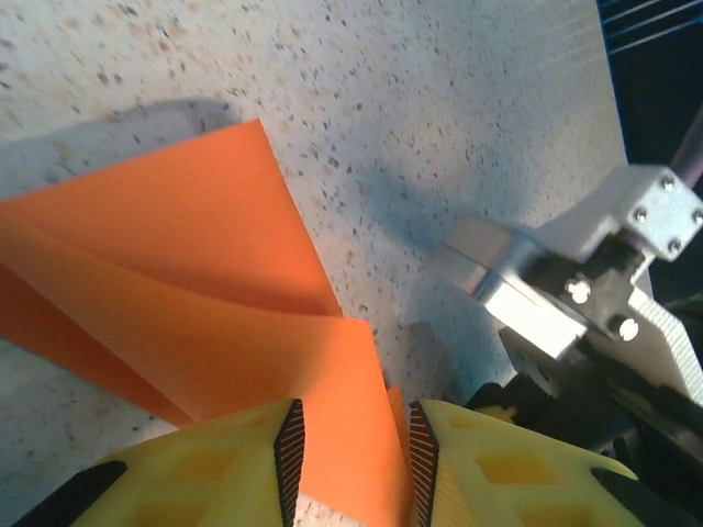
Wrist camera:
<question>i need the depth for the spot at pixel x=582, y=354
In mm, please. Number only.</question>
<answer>152</answer>
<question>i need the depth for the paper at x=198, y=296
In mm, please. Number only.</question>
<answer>105</answer>
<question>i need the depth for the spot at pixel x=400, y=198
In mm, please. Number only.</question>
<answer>174</answer>
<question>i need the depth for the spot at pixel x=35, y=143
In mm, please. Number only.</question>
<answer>86</answer>
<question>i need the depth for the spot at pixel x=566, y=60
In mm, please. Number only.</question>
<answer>365</answer>
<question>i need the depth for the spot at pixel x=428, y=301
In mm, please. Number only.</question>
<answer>181</answer>
